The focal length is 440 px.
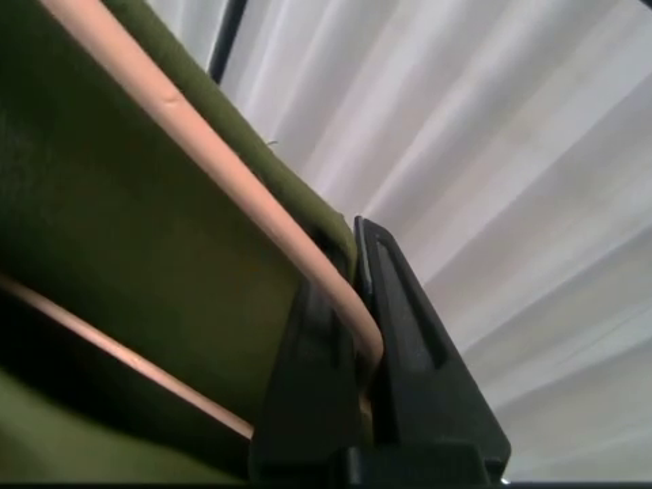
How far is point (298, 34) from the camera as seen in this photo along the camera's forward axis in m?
1.221

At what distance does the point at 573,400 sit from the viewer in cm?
107.5

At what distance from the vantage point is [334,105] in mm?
1239

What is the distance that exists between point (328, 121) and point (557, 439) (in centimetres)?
106.0

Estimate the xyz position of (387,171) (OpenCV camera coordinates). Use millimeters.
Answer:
(168, -201, 1210)

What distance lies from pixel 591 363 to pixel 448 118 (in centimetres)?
65.6

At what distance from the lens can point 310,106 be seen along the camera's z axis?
127.6 cm

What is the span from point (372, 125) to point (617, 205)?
598 mm

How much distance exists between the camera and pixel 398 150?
1.163 meters

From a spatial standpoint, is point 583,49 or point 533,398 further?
point 533,398

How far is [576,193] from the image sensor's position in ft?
3.008

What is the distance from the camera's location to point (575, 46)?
2.722 feet

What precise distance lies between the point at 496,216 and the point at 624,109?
1.096 feet

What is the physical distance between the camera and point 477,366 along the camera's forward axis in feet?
4.011

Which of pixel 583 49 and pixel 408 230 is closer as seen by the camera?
pixel 583 49

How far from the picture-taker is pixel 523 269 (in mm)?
1054

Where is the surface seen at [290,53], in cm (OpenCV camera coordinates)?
(-10.6, -55.6, 126.4)

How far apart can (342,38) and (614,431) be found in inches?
45.95

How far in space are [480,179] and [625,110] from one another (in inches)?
12.38

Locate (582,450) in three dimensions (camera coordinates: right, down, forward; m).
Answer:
(0.642, 0.516, 1.104)

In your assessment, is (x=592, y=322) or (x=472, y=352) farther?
(x=472, y=352)
